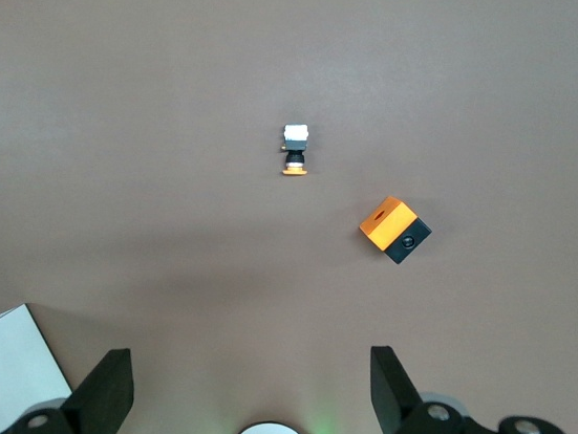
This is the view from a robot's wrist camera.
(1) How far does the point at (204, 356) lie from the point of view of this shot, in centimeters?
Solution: Approximately 71.4 centimeters.
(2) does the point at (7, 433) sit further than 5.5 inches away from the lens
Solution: No.
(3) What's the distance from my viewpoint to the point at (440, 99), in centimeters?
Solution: Approximately 63.6 centimeters.
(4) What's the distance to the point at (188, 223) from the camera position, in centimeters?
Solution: Approximately 67.1 centimeters.
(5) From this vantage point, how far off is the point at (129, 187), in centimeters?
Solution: Approximately 65.9 centimeters.
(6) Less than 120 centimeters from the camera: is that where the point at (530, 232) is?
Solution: Yes.
